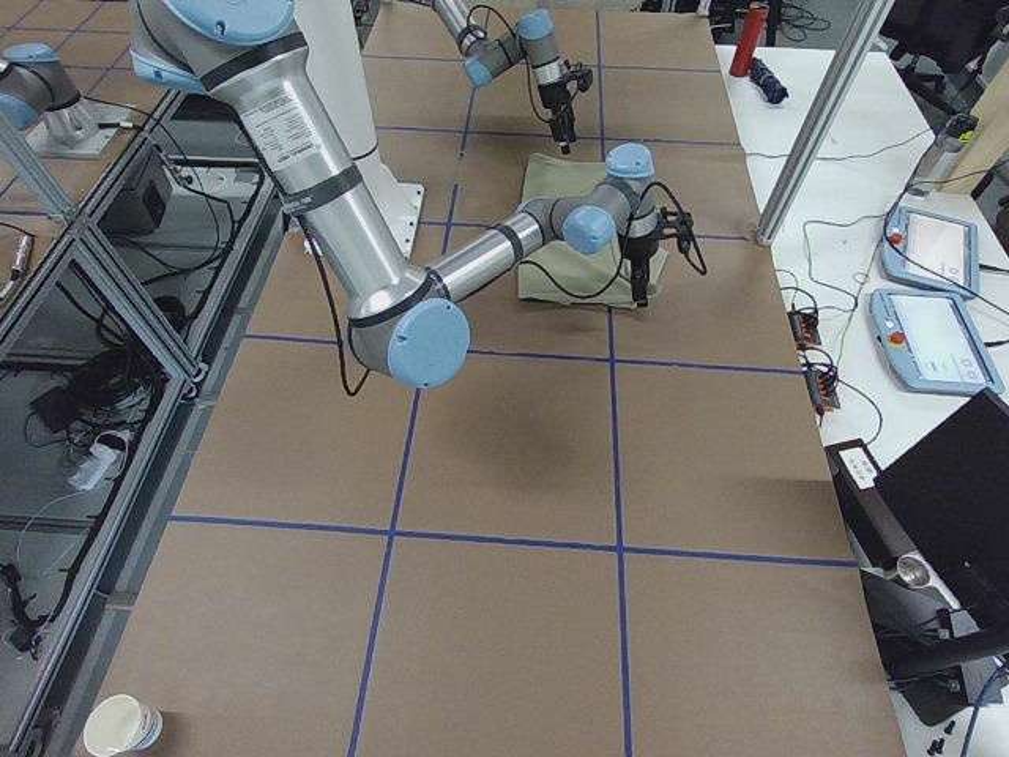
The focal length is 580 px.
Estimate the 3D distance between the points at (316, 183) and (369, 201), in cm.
6.5
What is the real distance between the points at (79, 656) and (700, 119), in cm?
240.3
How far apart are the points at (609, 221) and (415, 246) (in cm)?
63.1
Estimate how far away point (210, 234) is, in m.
2.46
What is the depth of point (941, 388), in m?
1.30
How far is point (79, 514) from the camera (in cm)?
178.5
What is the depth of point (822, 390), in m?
1.27
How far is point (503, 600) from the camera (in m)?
0.96
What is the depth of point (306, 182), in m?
0.63
